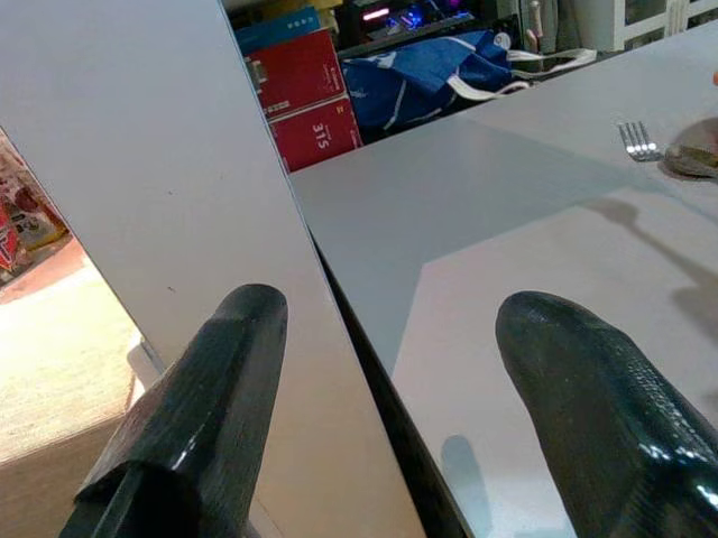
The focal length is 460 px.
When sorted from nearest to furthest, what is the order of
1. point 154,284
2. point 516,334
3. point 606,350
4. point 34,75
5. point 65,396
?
point 606,350 < point 516,334 < point 34,75 < point 154,284 < point 65,396

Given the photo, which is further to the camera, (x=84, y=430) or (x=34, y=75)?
(x=84, y=430)

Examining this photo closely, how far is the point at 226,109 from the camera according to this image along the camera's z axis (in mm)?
197

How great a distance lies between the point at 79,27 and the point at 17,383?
26.3 centimetres

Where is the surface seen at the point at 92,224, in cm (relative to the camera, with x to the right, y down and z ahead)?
(-12.4, -2.0, 20.7)

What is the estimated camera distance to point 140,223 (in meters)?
0.21

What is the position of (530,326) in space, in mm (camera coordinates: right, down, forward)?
(33, 12, 91)

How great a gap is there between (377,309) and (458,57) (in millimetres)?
722

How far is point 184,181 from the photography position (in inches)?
8.14

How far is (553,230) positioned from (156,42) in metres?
0.37

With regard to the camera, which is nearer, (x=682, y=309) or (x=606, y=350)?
(x=606, y=350)

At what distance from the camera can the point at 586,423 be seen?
0.229 feet

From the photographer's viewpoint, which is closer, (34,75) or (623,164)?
(34,75)

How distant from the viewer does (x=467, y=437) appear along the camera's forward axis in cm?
27.4

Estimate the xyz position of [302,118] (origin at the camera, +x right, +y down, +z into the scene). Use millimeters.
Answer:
(-108, -262, 796)

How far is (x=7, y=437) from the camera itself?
10.70 inches

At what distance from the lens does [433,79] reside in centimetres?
89.9

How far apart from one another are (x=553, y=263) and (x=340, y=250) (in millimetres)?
227

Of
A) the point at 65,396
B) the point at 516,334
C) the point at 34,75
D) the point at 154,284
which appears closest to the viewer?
the point at 516,334

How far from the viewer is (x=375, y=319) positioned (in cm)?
39.3

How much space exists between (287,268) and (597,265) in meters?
0.27

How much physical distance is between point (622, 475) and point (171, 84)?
20.0 cm

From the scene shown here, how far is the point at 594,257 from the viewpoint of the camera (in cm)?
38.1
